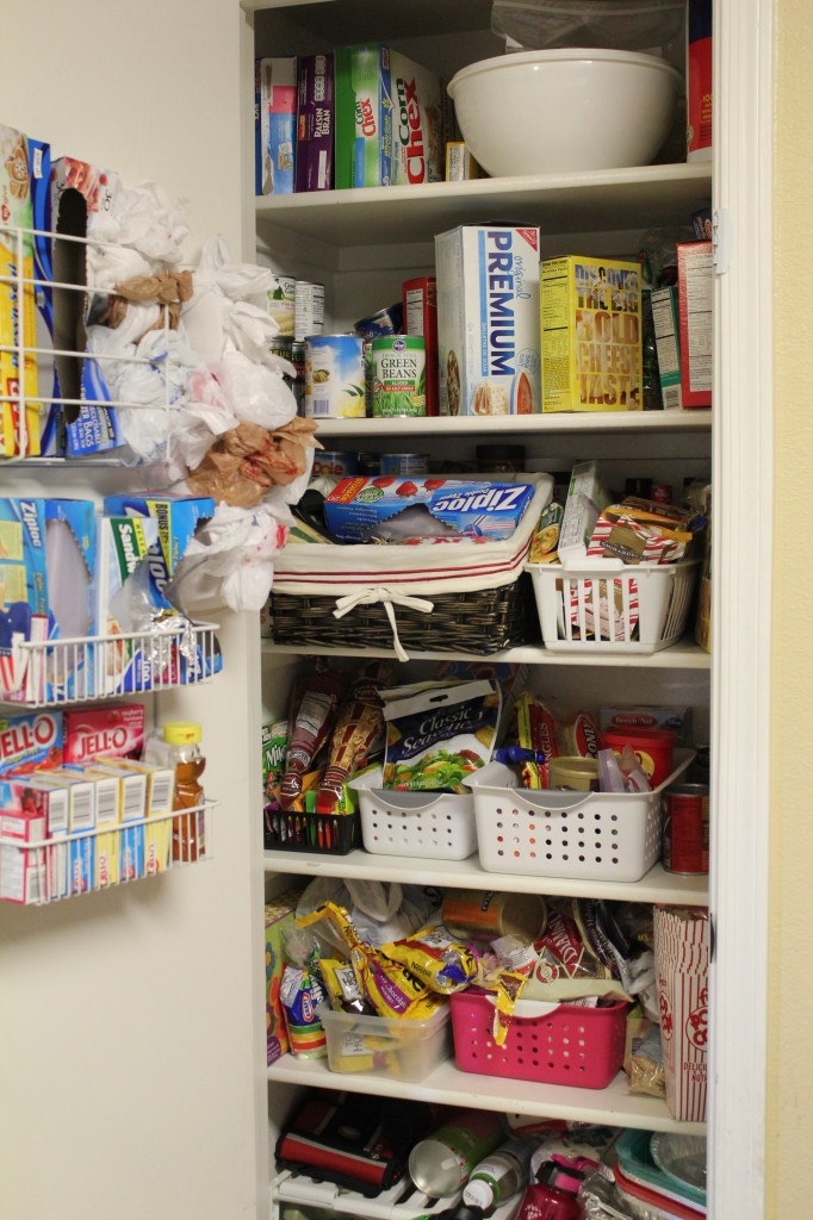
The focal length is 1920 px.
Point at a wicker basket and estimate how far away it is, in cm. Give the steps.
Pixel: (414, 627)
Edges: (272, 624), (537, 620)
Size in the image = √((537 − 272)² + (624 − 620)²) = 265 px
True size ≈ 34.0 cm
Distance = focal length × true size ÷ size in the image = 1920 × 34.0 ÷ 265 = 246.3 cm
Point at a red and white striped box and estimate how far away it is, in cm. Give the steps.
Pixel: (683, 1006)
Edges: (678, 908), (687, 1120)
Size in the image = √((687 − 678)² + (1120 − 908)²) = 212 px
True size ≈ 26.6 cm
Distance = focal length × true size ÷ size in the image = 1920 × 26.6 ÷ 212 = 240.9 cm
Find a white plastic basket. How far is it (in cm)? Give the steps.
Pixel: (568, 826)
Edges: (477, 823), (661, 831)
Size in the image = √((661 − 477)² + (831 − 823)²) = 184 px
True size ≈ 23.8 cm
Distance = focal length × true size ÷ size in the image = 1920 × 23.8 ÷ 184 = 248.3 cm
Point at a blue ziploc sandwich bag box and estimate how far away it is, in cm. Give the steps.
Pixel: (424, 508)
Edges: (324, 510), (527, 505)
Size in the image = √((527 − 324)² + (510 − 505)²) = 203 px
True size ≈ 26.5 cm
Distance = focal length × true size ÷ size in the image = 1920 × 26.5 ÷ 203 = 250.6 cm
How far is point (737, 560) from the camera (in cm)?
217.0
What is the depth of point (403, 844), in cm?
260.3
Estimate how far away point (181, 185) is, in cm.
221.6
